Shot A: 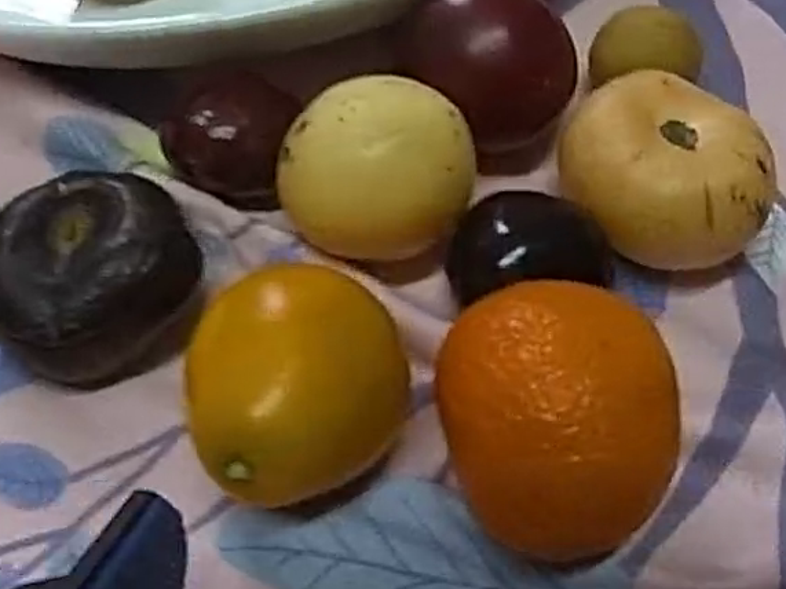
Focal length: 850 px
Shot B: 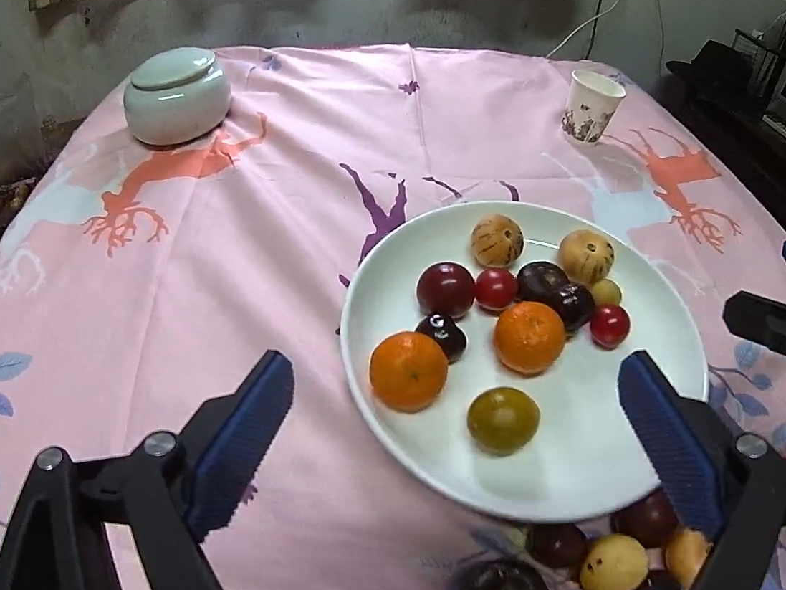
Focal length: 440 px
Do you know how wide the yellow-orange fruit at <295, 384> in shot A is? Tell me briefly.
Roughly 37 millimeters.
